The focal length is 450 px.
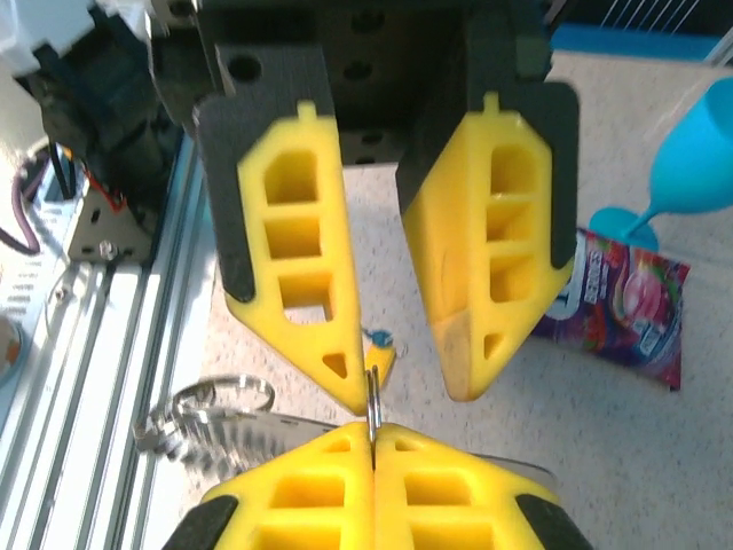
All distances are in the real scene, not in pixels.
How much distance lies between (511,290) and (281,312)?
0.175ft

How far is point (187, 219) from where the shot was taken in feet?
1.399

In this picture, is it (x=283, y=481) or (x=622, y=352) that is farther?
(x=622, y=352)

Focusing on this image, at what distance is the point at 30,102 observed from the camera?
1.519ft

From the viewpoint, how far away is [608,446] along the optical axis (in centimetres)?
37.0

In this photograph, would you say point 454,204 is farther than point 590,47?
No

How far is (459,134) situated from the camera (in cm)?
9.4

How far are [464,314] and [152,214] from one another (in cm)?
38.4

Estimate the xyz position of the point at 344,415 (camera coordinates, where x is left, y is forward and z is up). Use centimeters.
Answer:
(1.9, 35.8, -10.9)

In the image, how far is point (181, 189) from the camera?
43.6 centimetres

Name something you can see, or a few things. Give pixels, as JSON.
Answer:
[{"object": "keyring", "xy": [372, 395]}]

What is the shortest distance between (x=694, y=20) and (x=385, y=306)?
64.3 centimetres

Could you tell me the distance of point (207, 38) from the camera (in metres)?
0.086

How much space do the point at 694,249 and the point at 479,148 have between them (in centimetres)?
49.8

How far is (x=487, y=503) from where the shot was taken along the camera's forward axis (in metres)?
0.061

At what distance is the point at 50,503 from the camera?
312 mm

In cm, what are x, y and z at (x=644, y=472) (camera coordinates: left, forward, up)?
(-22.6, 36.4, -15.8)

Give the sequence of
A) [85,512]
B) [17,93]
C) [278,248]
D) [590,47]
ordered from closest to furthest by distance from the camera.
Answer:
[278,248] < [85,512] < [17,93] < [590,47]
